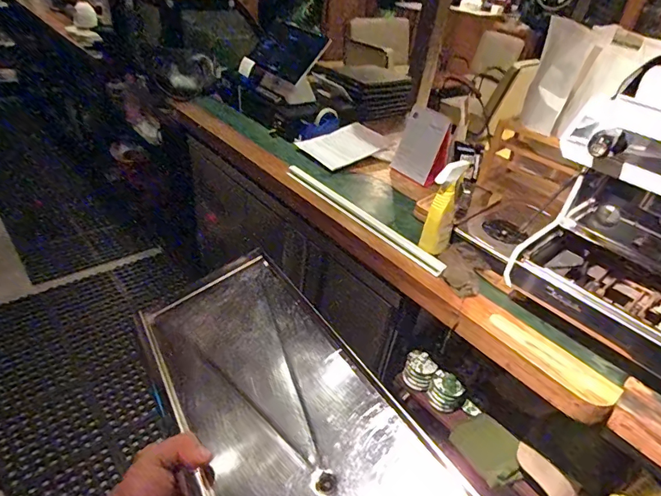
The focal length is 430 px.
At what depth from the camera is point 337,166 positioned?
56.39 inches

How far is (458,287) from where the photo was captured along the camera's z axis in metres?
0.973

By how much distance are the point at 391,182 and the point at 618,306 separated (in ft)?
2.393

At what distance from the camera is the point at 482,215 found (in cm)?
117.7

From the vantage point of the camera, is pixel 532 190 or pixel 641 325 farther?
pixel 532 190

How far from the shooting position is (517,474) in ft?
3.400

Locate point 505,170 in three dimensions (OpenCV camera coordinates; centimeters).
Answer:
(62.5, -27.8, 153.8)

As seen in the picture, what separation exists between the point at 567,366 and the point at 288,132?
4.389 feet

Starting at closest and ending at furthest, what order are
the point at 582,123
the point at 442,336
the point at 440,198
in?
1. the point at 582,123
2. the point at 440,198
3. the point at 442,336

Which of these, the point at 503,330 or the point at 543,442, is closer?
the point at 503,330

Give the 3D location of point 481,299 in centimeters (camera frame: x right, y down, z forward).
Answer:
(33.8, 11.5, 96.5)

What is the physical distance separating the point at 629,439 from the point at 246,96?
5.231 ft

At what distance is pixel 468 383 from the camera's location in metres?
1.140

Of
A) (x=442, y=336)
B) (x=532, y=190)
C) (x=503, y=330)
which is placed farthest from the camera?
(x=532, y=190)

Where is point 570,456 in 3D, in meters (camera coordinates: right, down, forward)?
(0.566, 0.493, 1.018)

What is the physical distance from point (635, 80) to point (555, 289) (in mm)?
419

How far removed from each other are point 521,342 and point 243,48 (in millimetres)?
1389

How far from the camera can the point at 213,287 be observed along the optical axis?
604 millimetres

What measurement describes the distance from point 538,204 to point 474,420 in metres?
0.702

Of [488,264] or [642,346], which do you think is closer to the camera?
[642,346]

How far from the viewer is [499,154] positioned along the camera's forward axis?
1.493 metres

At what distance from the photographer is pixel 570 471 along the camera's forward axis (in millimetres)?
1011

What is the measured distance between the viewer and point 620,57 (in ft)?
3.619
